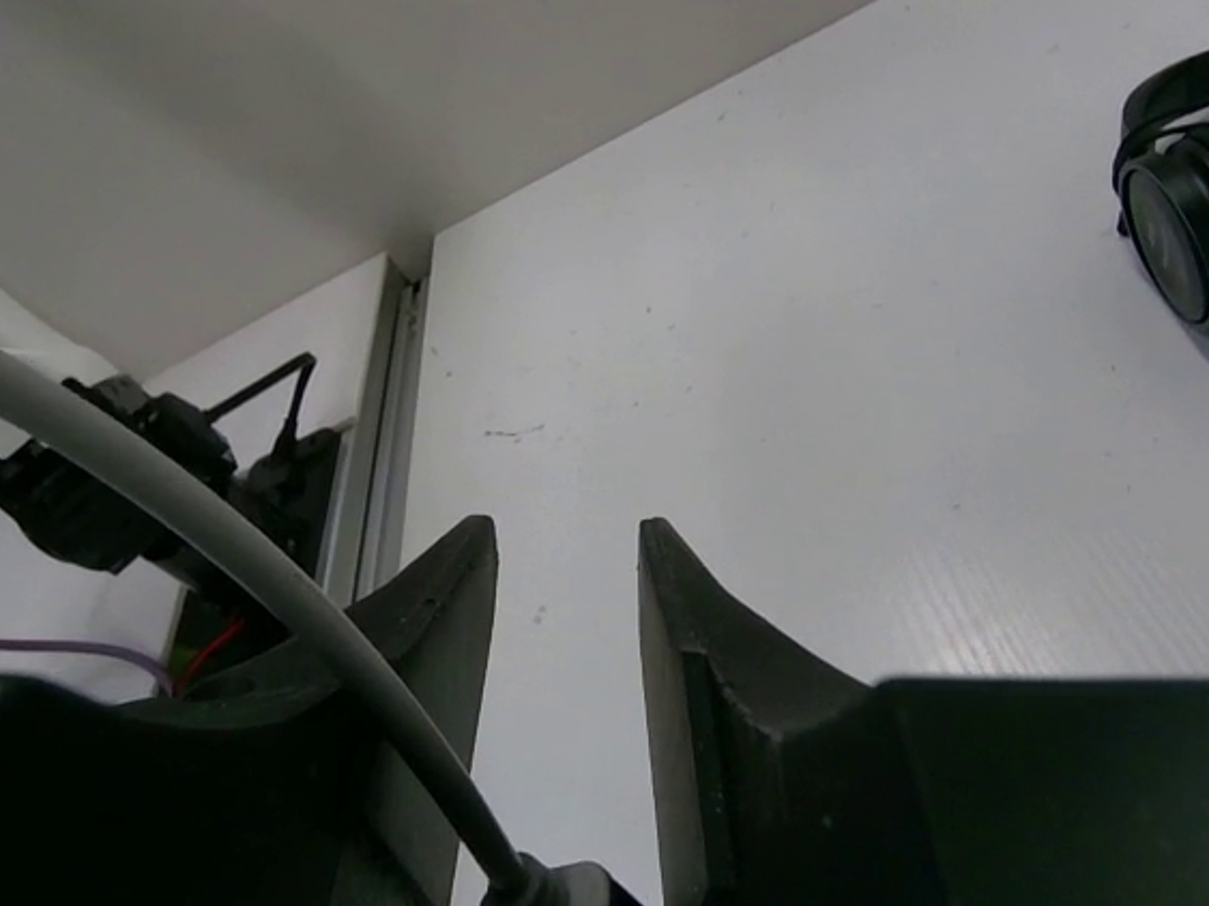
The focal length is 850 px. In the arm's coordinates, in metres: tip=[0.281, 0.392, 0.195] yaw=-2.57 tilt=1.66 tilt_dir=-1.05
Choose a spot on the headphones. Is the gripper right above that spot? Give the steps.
Headphones: at (1190, 196)
Going straight down, the gripper lands at: (829, 854)
Error right in the image ≈ 0.172 m
Error up in the image ≈ 0.160 m
Image right, in the arm's axes = (cos(yaw), sin(yaw)) = (cos(-2.57), sin(-2.57)) = (-0.841, -0.541)
Image up, in the arm's axes = (-sin(yaw), cos(yaw)) = (0.541, -0.841)
Move = error right · image right + error up · image up = 0.172 · (-0.841, -0.541) + 0.160 · (0.541, -0.841) = (-0.058, -0.228) m
New position = tip + move = (0.281, 0.392) + (-0.058, -0.228) = (0.223, 0.164) m
Length of the move = √((-0.058)² + (-0.228)²) = 0.235 m
Lined up (within 0.02 m)? 0.235 ≥ 0.02, so no
